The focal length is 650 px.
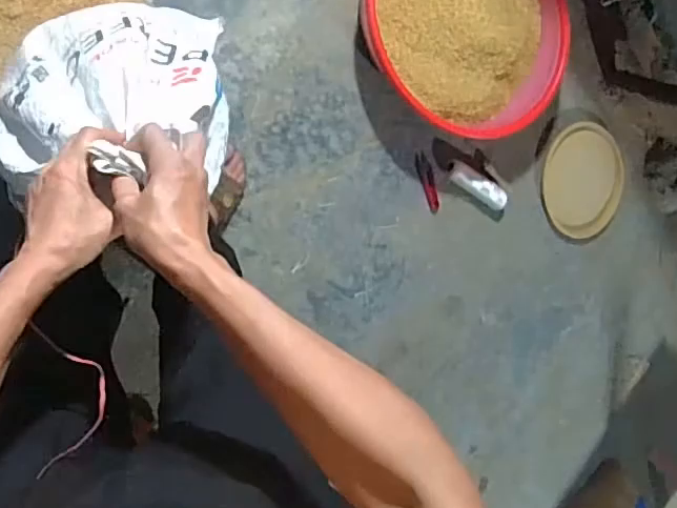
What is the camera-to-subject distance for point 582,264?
1.564 meters

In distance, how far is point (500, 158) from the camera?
1364 mm

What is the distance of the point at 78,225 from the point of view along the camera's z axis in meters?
0.440

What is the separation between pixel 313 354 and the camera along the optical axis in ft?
1.249

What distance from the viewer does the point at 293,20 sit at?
114.1 centimetres

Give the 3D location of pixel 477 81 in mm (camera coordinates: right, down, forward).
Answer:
(278, -325, 1197)

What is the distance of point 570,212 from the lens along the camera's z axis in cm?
148.4

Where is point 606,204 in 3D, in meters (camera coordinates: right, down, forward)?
(0.682, -0.126, 1.518)

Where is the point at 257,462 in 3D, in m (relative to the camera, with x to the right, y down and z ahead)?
(-0.060, 0.165, 0.493)

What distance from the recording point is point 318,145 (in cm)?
122.4

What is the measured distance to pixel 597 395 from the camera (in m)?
1.705

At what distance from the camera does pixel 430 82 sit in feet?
3.862
